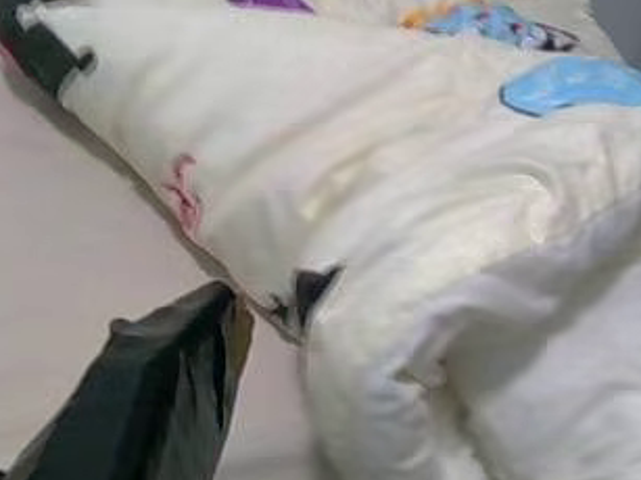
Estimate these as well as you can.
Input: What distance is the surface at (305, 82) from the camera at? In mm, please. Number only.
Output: 512
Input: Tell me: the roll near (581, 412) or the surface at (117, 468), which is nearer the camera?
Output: surface at (117, 468)
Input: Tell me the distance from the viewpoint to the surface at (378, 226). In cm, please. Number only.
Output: 39.5
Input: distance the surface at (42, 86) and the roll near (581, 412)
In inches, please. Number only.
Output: 16.8
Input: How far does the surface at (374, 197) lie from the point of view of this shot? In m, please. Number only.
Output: 0.421
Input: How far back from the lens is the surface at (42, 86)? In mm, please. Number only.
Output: 608
